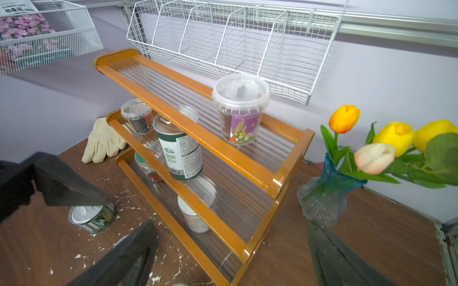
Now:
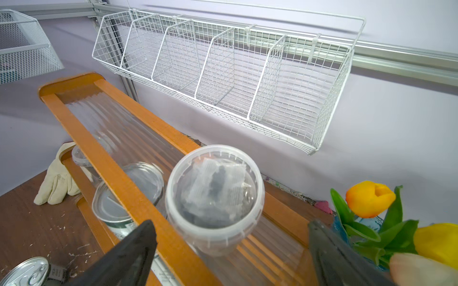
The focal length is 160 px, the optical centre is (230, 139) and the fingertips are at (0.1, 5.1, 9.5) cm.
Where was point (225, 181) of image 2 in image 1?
[245, 92]
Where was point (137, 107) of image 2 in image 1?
[172, 72]
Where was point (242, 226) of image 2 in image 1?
[258, 102]
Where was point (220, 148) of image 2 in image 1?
[241, 76]
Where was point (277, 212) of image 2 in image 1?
[278, 125]
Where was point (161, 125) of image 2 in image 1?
[192, 82]
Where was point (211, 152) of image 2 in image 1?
[236, 78]
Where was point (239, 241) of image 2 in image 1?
[256, 116]
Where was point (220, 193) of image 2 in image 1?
[243, 96]
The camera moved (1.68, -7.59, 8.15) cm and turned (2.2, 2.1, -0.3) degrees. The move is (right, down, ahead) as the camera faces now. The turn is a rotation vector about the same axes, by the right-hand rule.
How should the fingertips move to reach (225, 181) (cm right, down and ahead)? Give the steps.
In image 1: (245, 92)
Lens distortion: small, but non-square pixels can throw off triangulation
Estimated depth: about 11.3 cm
Right of the camera: about -0.3 cm
Down from the camera: about 2.8 cm
From the fingertips = (right, down, depth) - fingertips = (-0.3, 2.8, 11.3) - (0.1, 5.1, 9.5) = (-0.4, -2.3, 1.8) cm
Would the fingertips close on that exact spot? no
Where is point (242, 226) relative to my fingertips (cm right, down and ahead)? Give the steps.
In image 1: (258, 102)
Lens distortion: small, but non-square pixels can throw off triangulation
Estimated depth: about 9.4 cm
Right of the camera: about 0.7 cm
Down from the camera: about 4.8 cm
From the fingertips = (right, down, depth) - fingertips = (0.7, 4.8, 9.4) - (0.1, 5.1, 9.5) = (0.6, -0.3, -0.1) cm
Would the fingertips close on that exact spot? yes
